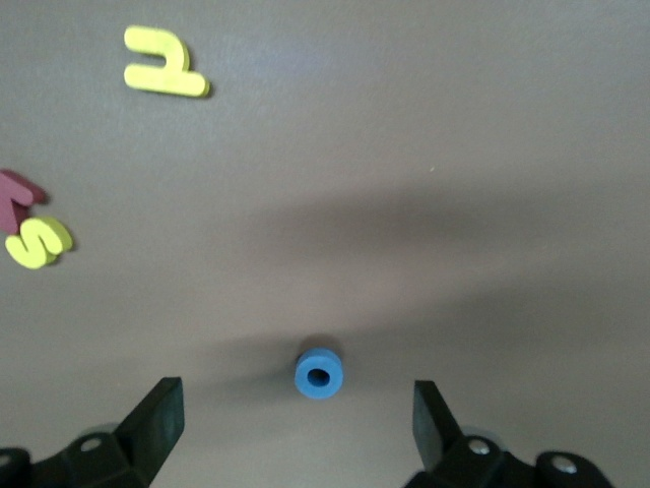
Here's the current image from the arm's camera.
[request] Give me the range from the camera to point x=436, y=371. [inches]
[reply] 8.1
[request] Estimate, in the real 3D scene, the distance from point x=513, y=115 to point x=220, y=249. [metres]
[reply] 0.148
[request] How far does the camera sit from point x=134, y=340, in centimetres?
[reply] 20.1
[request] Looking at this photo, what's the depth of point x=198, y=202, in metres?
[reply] 0.183
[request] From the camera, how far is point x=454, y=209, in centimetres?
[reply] 18.5
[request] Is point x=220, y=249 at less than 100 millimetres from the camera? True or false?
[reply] false
